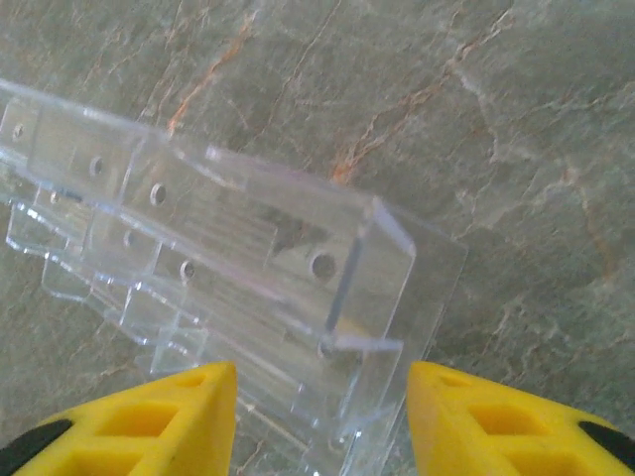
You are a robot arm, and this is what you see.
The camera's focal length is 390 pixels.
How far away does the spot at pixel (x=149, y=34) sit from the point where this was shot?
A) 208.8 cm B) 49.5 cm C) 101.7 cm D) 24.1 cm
D) 24.1 cm

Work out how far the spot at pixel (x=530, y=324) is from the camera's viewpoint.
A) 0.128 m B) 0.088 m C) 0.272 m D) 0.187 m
A) 0.128 m

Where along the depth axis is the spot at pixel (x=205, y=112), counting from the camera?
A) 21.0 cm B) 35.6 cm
A) 21.0 cm

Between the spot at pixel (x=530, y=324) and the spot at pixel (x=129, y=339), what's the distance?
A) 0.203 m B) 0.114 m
A) 0.203 m

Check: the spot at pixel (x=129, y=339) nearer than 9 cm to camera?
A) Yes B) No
B) No

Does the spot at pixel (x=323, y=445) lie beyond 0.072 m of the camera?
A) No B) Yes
B) Yes

